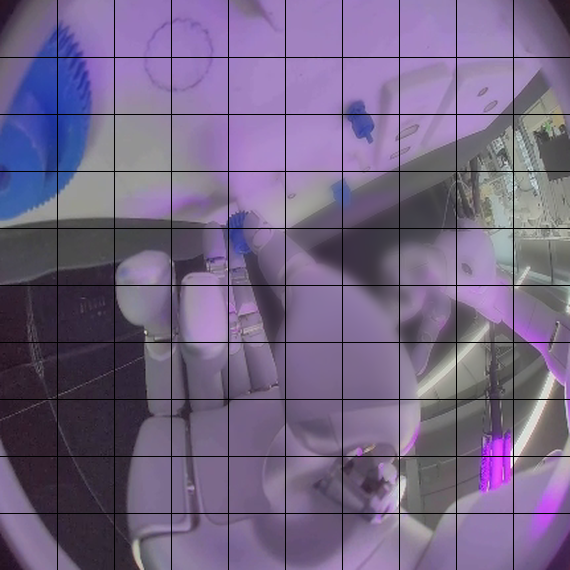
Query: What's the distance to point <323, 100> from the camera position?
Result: 7.6cm
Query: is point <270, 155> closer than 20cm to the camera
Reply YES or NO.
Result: YES
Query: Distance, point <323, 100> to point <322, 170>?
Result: 7.9cm
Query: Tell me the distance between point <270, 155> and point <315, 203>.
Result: 13.8cm
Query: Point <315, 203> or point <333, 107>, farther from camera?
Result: point <315, 203>
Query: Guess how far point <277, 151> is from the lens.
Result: 10.6cm
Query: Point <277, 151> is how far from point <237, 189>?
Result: 4.1cm
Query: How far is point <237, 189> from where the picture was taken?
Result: 12.9cm
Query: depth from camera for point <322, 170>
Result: 15.4cm
